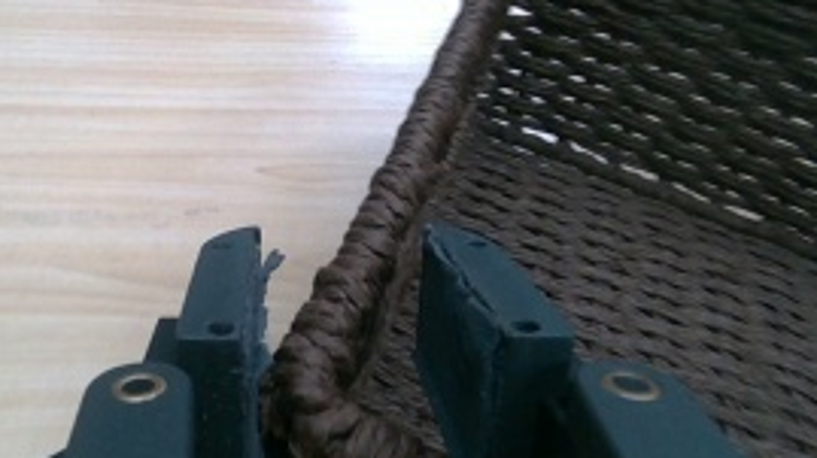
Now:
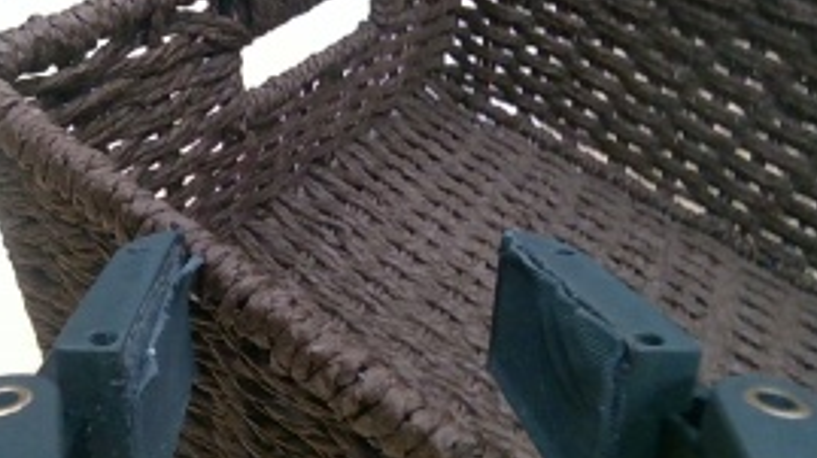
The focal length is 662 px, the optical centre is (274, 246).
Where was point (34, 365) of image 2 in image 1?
hidden
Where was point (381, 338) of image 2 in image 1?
hidden
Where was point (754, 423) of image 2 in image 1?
on the gripper
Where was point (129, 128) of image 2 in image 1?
hidden
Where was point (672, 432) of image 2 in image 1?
on the gripper
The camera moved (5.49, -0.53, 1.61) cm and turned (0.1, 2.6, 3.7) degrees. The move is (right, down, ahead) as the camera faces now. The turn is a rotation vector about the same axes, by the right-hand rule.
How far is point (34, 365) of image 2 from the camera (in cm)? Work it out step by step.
In image 1: hidden, so can't triangulate
Depth ≈ 22.5 cm
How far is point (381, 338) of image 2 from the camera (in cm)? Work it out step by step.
In image 1: hidden, so can't triangulate
Depth ≈ 23.7 cm
